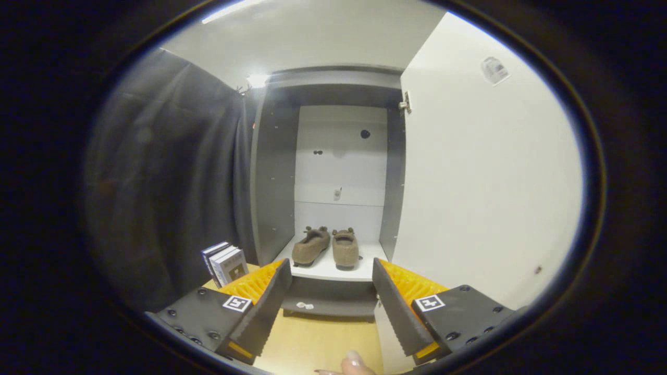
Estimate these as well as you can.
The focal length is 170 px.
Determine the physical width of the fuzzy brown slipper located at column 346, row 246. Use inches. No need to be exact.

3

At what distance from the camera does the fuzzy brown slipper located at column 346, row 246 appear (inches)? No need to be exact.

17

